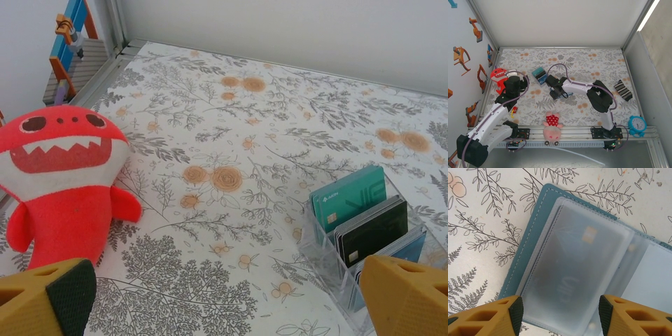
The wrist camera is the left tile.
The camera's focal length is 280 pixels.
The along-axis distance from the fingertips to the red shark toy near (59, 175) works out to 15.1 cm.
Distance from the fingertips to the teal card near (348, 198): 21.5 cm.
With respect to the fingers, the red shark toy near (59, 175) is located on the left.
